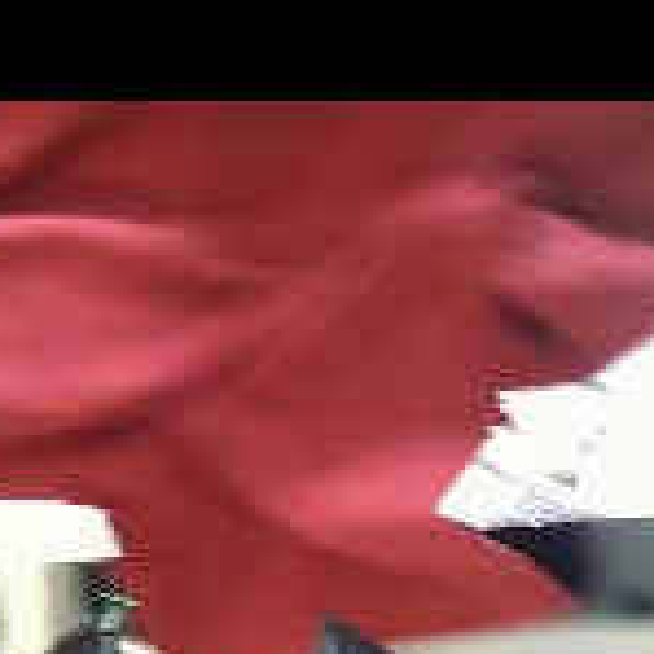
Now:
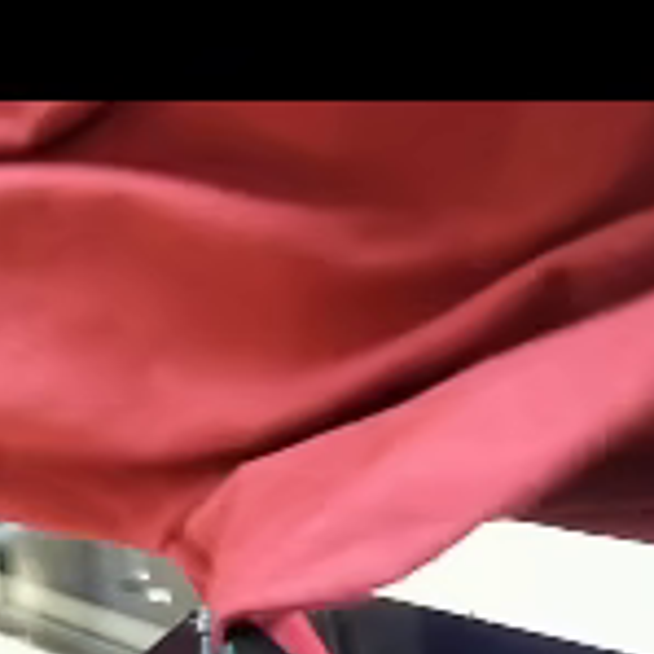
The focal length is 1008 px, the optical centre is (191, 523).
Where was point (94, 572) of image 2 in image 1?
out of view
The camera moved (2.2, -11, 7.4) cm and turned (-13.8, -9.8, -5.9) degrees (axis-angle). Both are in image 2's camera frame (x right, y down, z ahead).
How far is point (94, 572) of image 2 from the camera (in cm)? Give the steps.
Match in image 1: out of view, so can't triangulate
Depth: about 43.1 cm
